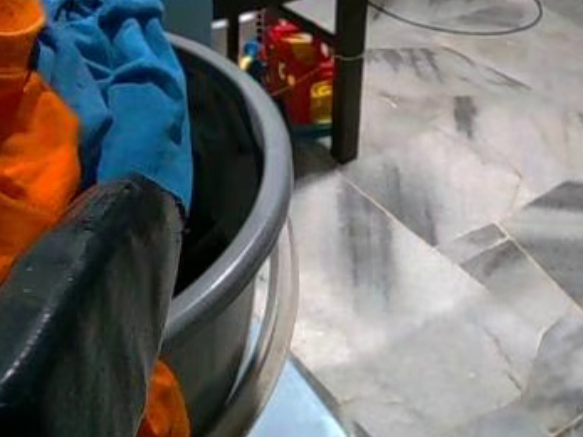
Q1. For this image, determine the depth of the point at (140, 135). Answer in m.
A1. approx. 0.341 m

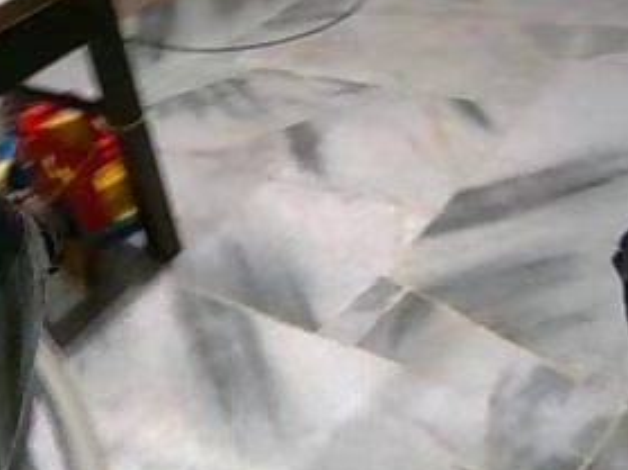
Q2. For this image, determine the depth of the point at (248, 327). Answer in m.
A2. approx. 1.163 m

